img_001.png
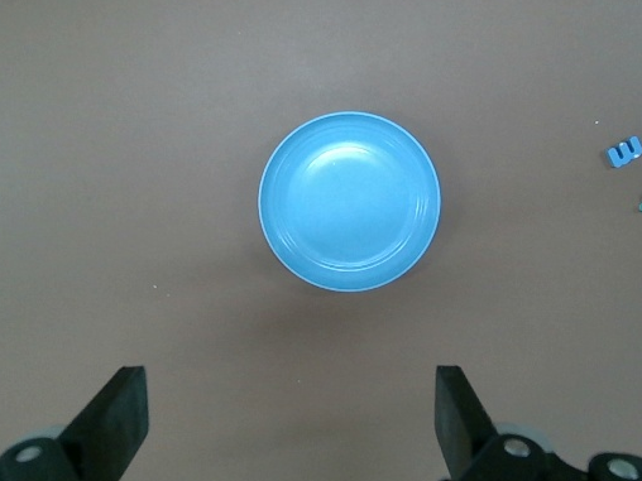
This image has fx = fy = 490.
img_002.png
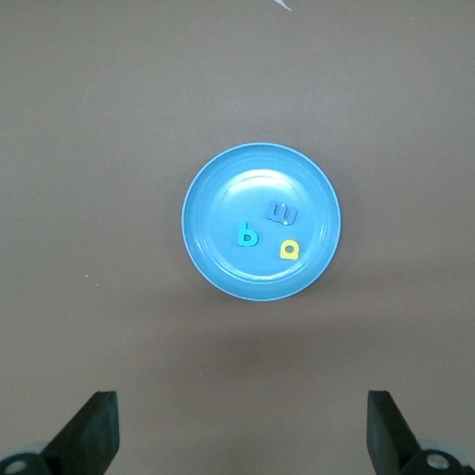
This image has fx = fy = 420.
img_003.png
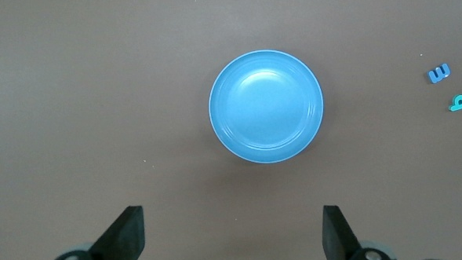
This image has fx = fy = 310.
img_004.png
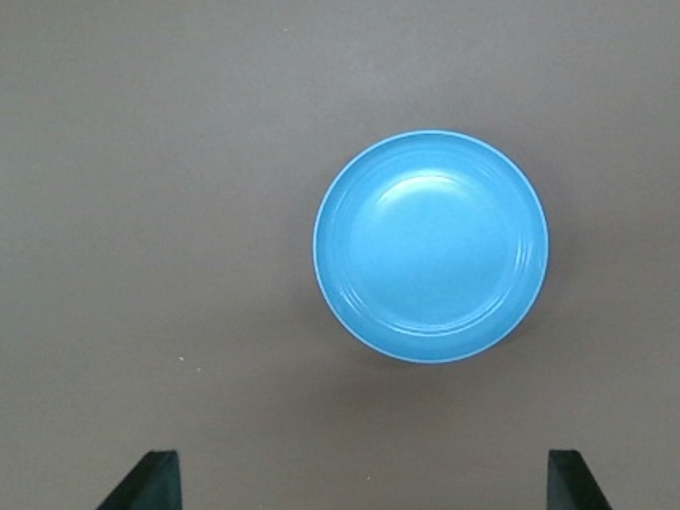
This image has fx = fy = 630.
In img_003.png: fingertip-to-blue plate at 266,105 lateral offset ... 3.3cm right.
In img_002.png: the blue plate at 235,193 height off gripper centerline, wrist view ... 8.8cm up.
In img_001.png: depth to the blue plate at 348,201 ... 55.1cm.
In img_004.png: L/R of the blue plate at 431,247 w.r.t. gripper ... Right.
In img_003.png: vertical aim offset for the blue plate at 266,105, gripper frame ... 1.5cm up.
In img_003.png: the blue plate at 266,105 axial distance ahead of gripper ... 38.3cm.
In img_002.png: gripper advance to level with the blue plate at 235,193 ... 38.7cm.
